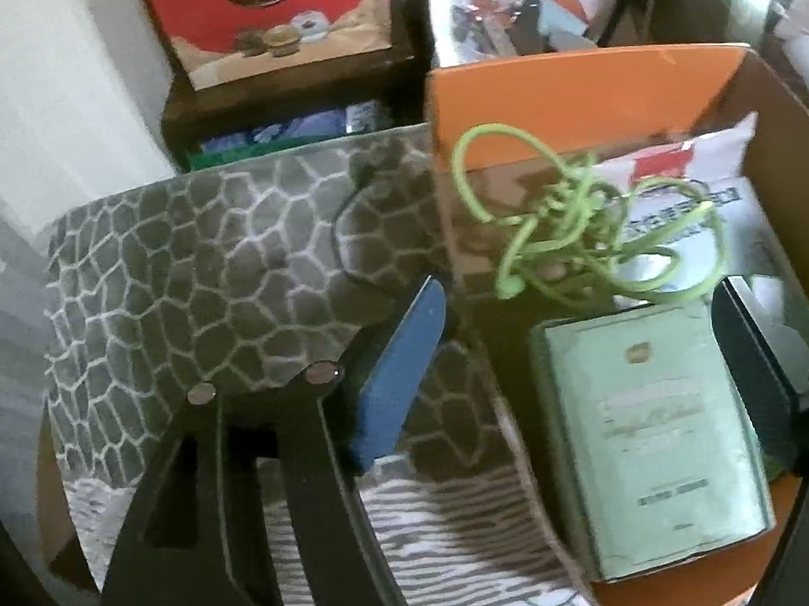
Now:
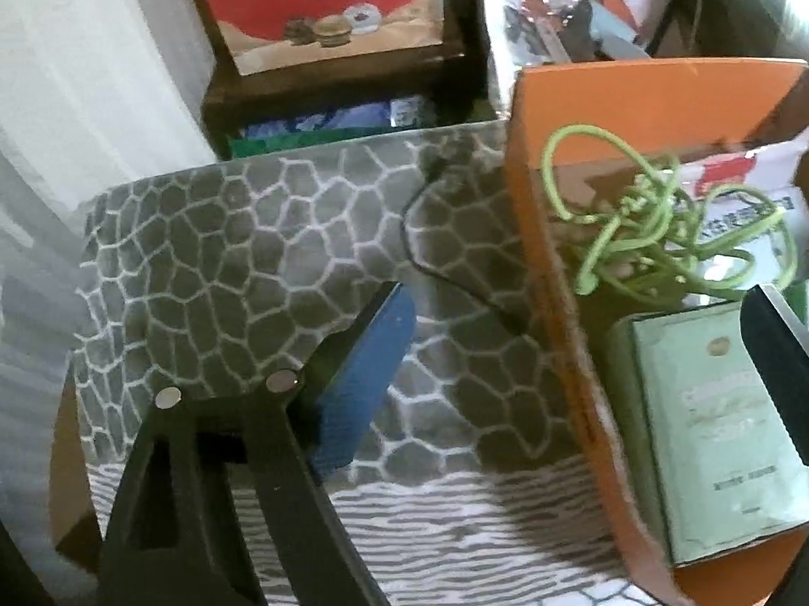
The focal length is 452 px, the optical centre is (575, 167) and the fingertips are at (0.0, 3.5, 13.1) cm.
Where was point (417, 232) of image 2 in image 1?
[348, 240]
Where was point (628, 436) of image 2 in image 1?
[545, 448]
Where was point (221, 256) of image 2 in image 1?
[169, 271]
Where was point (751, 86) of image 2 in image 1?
[690, 73]
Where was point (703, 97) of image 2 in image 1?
[637, 88]
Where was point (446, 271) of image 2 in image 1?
[376, 278]
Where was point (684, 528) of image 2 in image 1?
[609, 543]
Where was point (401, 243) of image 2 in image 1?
[332, 252]
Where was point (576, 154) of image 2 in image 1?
[504, 153]
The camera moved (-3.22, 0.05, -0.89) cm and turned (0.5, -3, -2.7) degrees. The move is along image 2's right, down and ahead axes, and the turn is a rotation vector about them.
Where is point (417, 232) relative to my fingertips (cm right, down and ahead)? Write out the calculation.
In image 1: (348, 240)
Lens distortion: too large to triangulate
Estimated depth ~ 27.3 cm
Right of the camera ~ -10.0 cm
Down from the camera ~ 4.2 cm
From the fingertips = (right, down, depth) - fingertips = (-10.0, 4.2, 27.3) - (0.0, 3.5, 13.1) = (-10.0, 0.7, 14.2) cm
Would closing now pinch that exact spot? no
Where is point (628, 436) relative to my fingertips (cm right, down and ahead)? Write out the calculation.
In image 1: (545, 448)
Lens distortion: too large to triangulate
Estimated depth ~ 17.5 cm
Right of the camera ~ 2.4 cm
Down from the camera ~ 12.1 cm
From the fingertips = (right, down, depth) - fingertips = (2.4, 12.1, 17.5) - (0.0, 3.5, 13.1) = (2.4, 8.6, 4.4) cm
Would closing now pinch that exact spot? no
